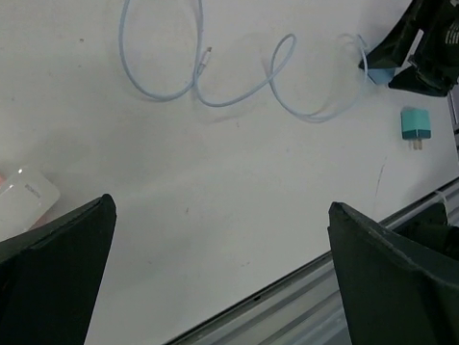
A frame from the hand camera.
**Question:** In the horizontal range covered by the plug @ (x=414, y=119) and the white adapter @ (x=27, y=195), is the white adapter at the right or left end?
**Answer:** left

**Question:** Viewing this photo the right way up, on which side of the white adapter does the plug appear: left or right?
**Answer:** right

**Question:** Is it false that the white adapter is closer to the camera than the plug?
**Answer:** no

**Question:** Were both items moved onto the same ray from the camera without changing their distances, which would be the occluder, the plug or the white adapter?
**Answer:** the white adapter

